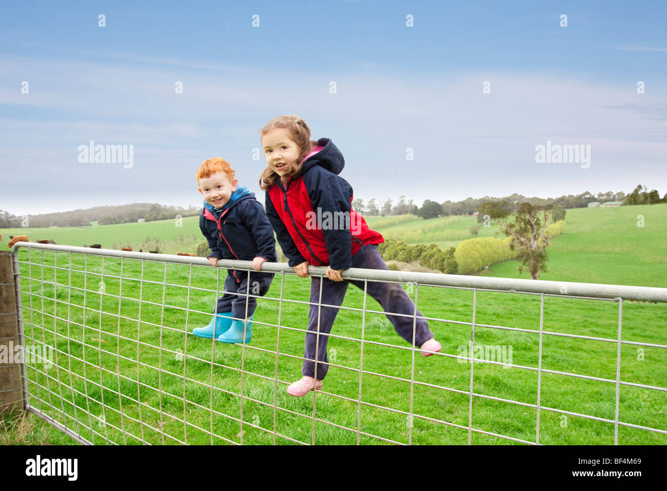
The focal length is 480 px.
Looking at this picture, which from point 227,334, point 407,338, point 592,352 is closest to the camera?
point 407,338

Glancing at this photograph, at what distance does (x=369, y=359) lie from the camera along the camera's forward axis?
5887mm

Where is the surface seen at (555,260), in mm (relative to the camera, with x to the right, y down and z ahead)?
(10090, 665, 21766)

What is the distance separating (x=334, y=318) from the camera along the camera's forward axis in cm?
256

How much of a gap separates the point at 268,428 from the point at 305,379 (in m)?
1.30

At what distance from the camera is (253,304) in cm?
308

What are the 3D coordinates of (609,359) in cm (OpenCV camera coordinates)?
(433, 179, 751)

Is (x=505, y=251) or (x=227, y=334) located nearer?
(x=227, y=334)

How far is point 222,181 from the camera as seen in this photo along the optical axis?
335cm

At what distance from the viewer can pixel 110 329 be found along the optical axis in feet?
22.5

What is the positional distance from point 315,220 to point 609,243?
23376 mm

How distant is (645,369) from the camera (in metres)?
7.79

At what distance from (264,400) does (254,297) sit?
57.1 inches

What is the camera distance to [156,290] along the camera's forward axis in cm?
985

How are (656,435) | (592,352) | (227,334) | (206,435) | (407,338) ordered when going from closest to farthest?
(407,338), (227,334), (206,435), (656,435), (592,352)

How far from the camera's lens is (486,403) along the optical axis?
15.0ft

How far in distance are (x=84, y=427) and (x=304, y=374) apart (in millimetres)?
2152

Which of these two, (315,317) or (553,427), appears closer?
(315,317)

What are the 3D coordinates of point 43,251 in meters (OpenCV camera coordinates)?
(-2.25, 0.05, 3.72)

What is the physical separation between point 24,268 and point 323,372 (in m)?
11.9

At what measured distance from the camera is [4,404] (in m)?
3.84

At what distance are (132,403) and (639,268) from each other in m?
21.8

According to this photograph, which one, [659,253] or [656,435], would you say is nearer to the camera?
[656,435]
